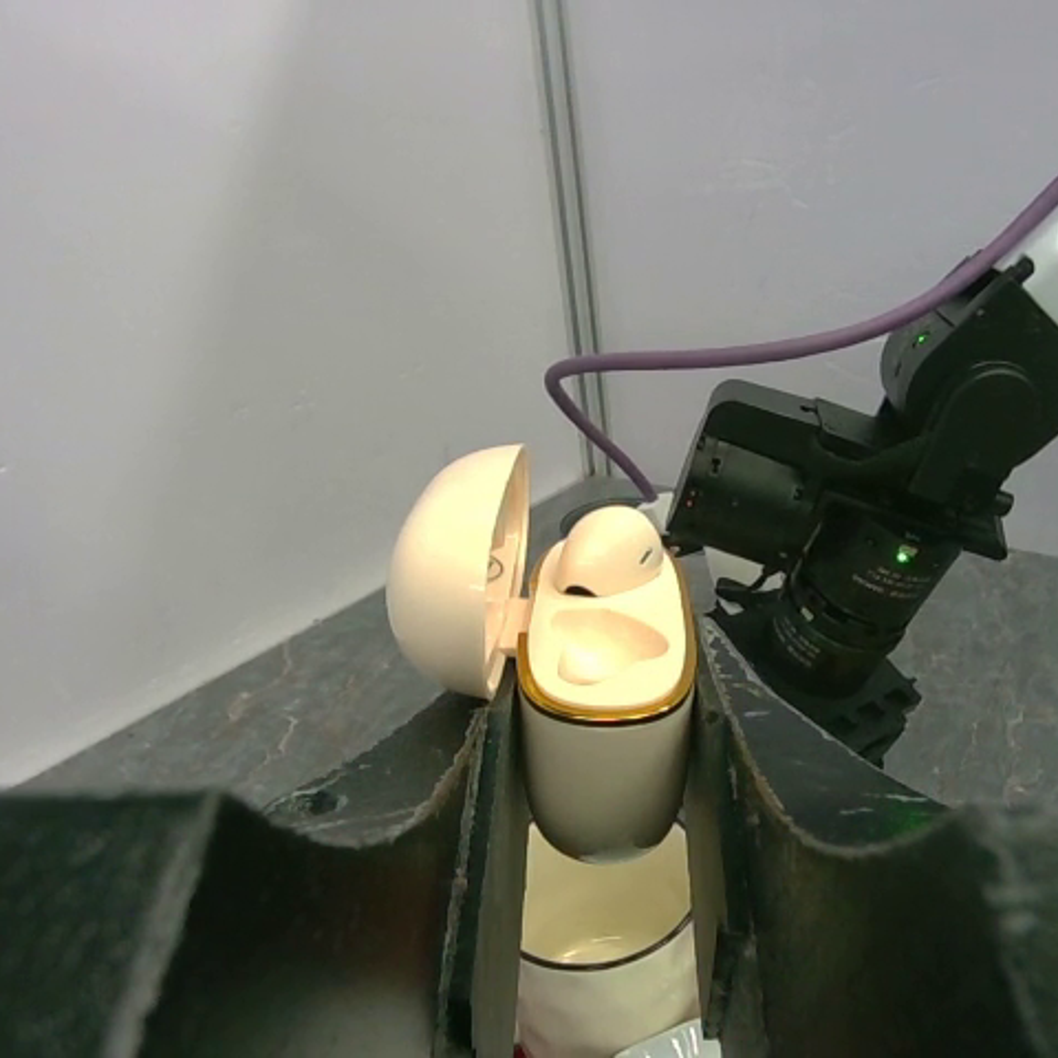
The span of the white earbud from edge to edge is 1.5 cm.
The camera is separated from the white earbud by 12.5 cm.
